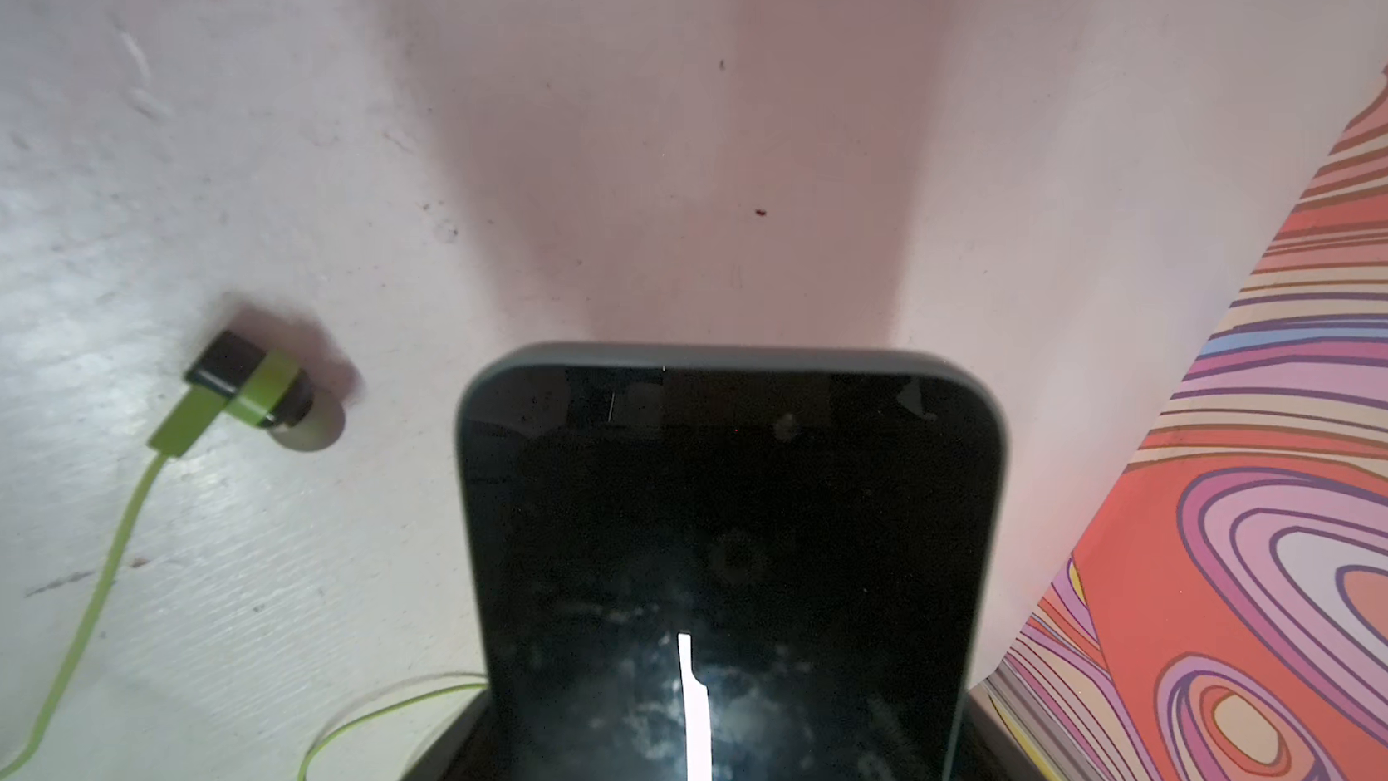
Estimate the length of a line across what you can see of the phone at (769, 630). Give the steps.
Actual size: about 7.1 cm
Edges: (482, 630), (973, 630)
Size in pixels = 973 - 482 = 491 px
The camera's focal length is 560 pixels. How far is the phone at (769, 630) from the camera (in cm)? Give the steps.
Distance = focal length * actual size / size in pixels = 560 * 7.1 / 491 = 8.1 cm
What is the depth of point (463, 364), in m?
0.119
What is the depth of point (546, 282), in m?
0.117
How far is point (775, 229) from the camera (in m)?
0.138
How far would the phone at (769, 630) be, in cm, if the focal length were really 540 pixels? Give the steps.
Distance = focal length * actual size / size in pixels = 540 * 7.1 / 491 = 7.8 cm
